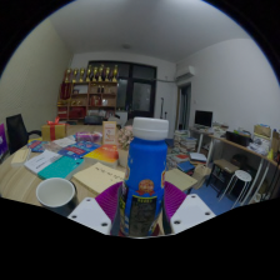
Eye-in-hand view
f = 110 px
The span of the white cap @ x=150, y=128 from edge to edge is 2 cm.
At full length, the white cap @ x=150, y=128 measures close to 3 cm.
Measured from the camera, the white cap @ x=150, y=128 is 9 cm away.
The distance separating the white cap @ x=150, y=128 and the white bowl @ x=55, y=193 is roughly 20 cm.
